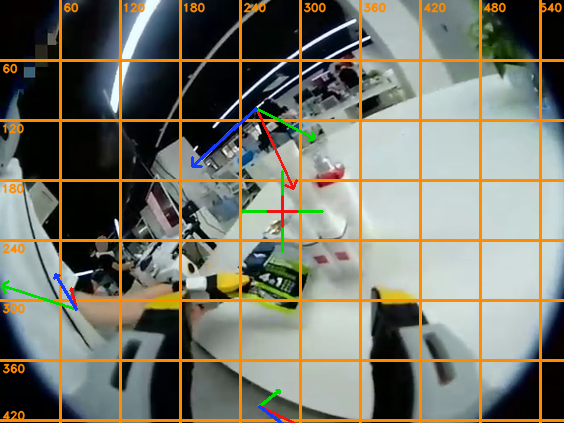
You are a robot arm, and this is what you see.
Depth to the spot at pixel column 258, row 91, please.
4.463 m
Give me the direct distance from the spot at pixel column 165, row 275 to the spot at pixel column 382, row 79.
5.246 m
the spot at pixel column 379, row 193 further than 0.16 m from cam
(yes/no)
Yes
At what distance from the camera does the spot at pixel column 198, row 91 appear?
3.029 m
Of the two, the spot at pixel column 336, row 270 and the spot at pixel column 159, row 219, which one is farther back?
The spot at pixel column 159, row 219
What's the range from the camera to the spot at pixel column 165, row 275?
0.264 m
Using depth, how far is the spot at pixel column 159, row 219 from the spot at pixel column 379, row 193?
0.948 m
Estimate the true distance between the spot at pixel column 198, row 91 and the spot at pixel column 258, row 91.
2.013 m
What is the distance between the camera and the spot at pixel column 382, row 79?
3.206 m
